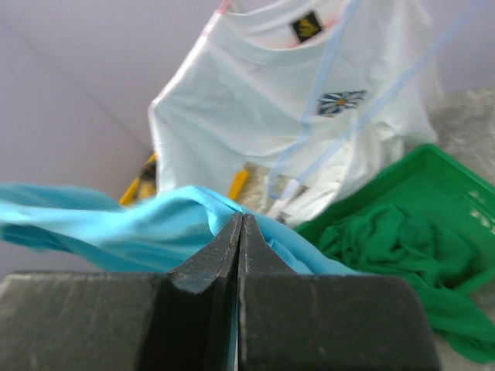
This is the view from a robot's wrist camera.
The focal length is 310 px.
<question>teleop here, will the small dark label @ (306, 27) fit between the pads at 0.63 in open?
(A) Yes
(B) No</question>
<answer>(B)</answer>
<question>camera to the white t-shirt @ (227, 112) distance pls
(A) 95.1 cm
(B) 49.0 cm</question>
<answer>(B)</answer>
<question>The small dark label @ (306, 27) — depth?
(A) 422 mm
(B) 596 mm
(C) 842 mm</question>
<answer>(A)</answer>
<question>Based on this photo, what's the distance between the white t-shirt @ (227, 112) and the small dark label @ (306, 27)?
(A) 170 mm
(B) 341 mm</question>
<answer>(A)</answer>
